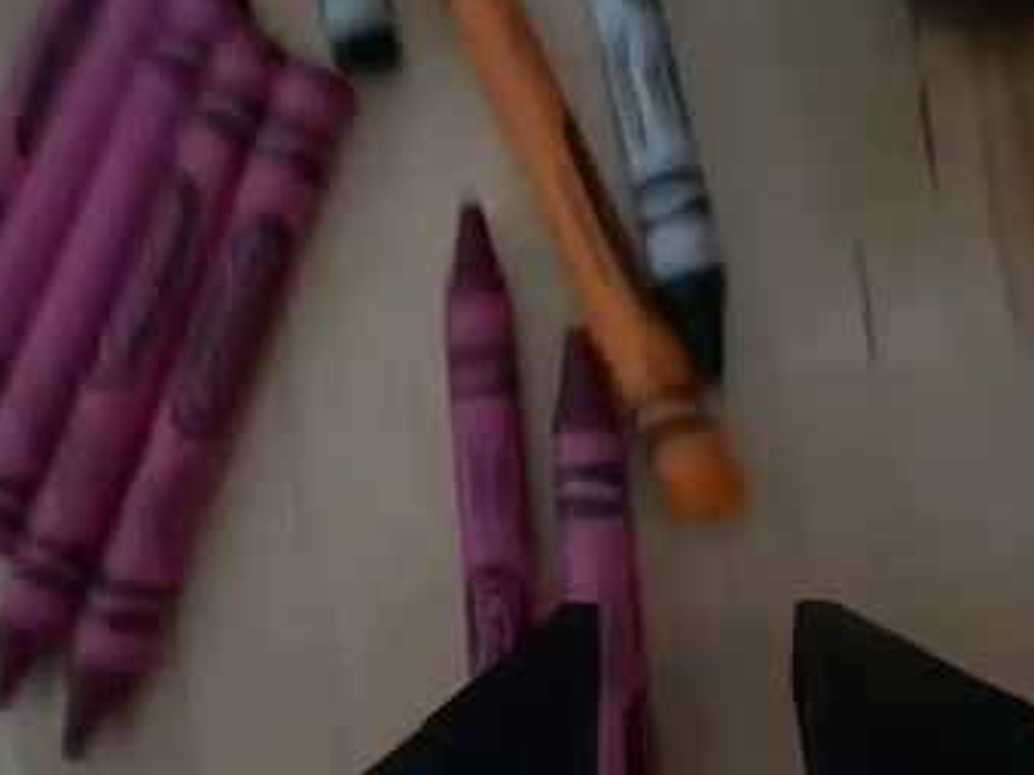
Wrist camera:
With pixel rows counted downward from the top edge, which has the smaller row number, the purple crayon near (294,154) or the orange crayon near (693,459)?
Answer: The purple crayon.
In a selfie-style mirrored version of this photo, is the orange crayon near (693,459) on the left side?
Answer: Yes.
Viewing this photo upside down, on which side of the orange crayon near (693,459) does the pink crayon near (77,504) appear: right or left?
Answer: Right.
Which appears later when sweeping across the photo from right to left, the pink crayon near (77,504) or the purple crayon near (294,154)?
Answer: The pink crayon.
